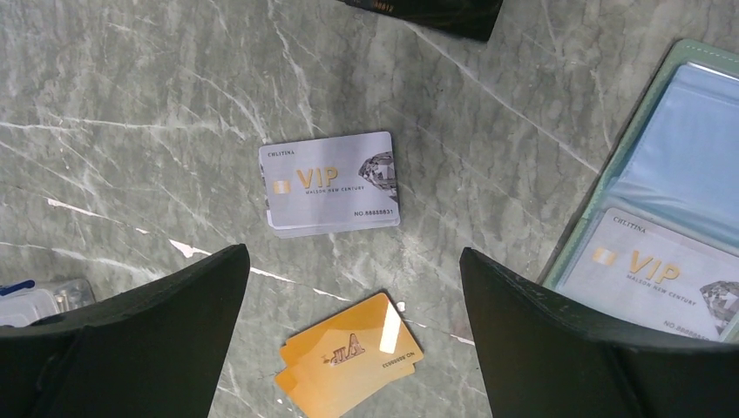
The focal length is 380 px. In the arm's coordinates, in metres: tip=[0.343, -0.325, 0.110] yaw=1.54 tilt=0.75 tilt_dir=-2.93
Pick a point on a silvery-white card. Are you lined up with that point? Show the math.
Silvery-white card: at (329, 176)
Going straight down, the gripper lands at: (390, 216)
Error right in the image ≈ -0.039 m
Error up in the image ≈ 0.025 m
Image right, in the arm's axes = (cos(yaw), sin(yaw)) = (cos(1.54), sin(1.54)) = (0.031, 1.000)
Image up, in the arm's axes = (-sin(yaw), cos(yaw)) = (-1.000, 0.031)
Move = error right * image right + error up * image up = -0.039 * (0.031, 1.000) + 0.025 * (-1.000, 0.031) = (-0.026, -0.038) m
New position = tip + move = (0.343, -0.325) + (-0.026, -0.038) = (0.317, -0.363) m
Length of the move = sqrt((-0.026)^2 + (-0.038)^2) = 0.046 m
Lined up (within 0.02 m)? 0.046 >= 0.02, so no
